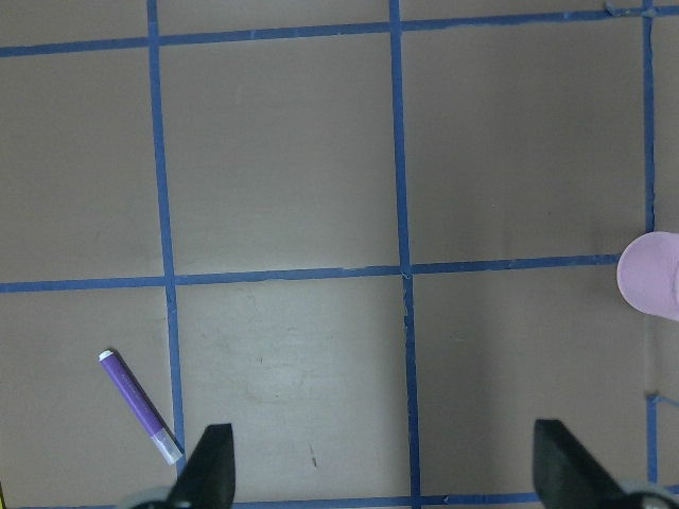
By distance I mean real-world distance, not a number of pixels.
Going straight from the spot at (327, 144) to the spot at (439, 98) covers 120 millimetres.
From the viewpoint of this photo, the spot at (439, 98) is 485 millimetres away.
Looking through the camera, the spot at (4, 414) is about 517 millimetres away.
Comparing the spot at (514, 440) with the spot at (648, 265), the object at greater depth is the spot at (514, 440).
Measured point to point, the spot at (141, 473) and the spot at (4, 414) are 158 millimetres apart.
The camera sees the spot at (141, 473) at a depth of 515 millimetres.
